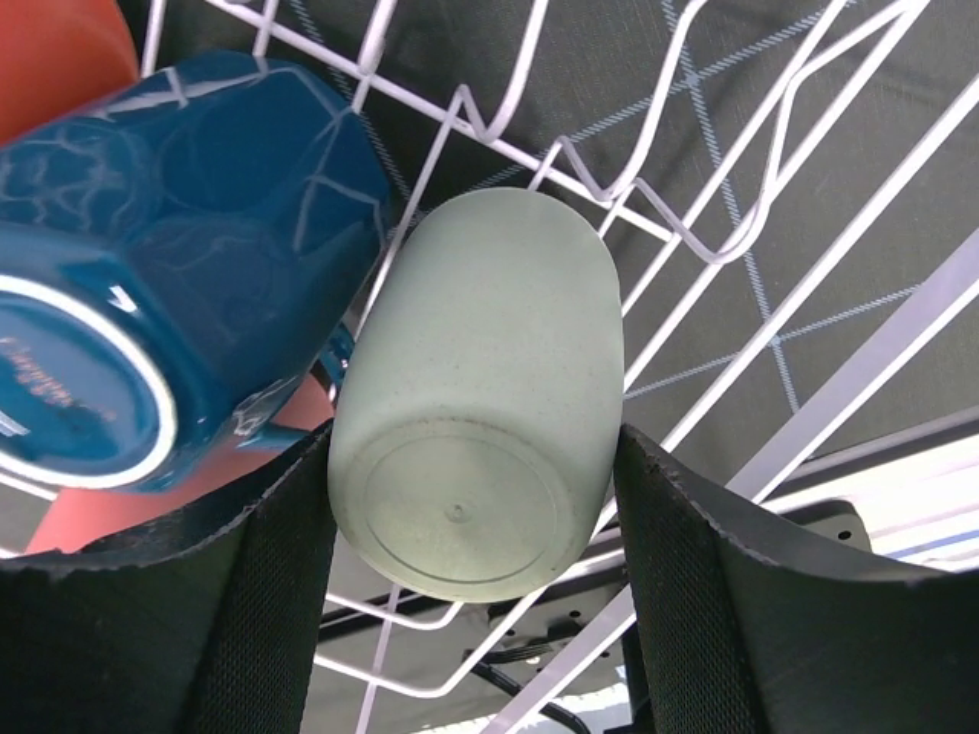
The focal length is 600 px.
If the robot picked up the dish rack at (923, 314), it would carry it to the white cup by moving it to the left in the frame.
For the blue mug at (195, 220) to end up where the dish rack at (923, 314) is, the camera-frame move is 5.2 in right, 0.6 in down and 0.2 in forward.
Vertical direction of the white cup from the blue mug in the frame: down
